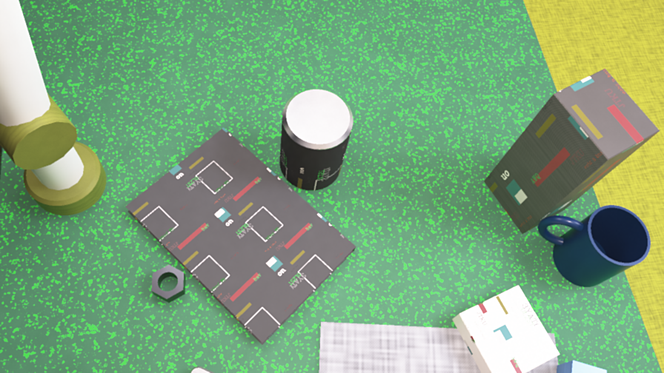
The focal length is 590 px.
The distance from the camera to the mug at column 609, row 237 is 67.7 cm.
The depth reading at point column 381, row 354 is 61.7 cm.
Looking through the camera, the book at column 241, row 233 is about 64.4 cm away.
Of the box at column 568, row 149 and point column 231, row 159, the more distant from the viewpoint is point column 231, row 159.
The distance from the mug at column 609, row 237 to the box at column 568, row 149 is 17.6 cm.
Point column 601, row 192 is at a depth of 153.7 cm.
